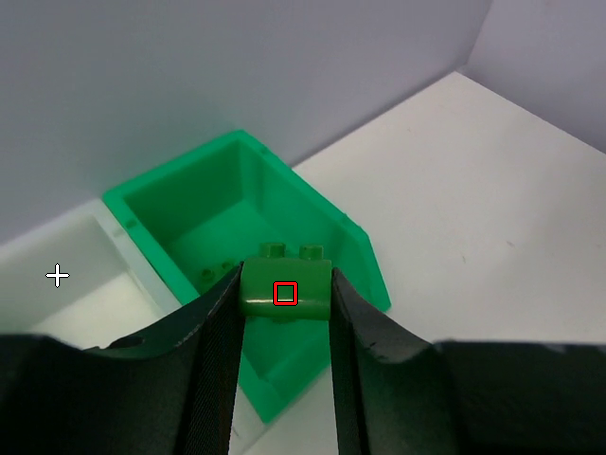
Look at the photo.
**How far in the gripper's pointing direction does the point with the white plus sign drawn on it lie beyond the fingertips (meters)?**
0.06 m

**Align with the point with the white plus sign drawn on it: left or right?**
left

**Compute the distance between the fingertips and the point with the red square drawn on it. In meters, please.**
0.02 m

